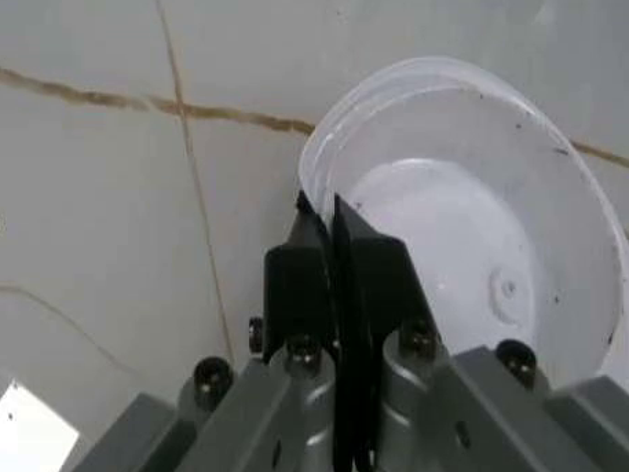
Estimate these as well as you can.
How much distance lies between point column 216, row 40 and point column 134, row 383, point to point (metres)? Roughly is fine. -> 0.11 metres
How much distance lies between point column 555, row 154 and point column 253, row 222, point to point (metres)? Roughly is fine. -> 0.10 metres
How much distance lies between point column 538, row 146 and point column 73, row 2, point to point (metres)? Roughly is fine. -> 0.18 metres
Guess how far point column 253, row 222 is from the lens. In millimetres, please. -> 140 millimetres
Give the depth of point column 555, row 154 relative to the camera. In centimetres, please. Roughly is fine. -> 15 centimetres
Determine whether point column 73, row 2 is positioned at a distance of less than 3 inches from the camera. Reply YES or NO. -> NO
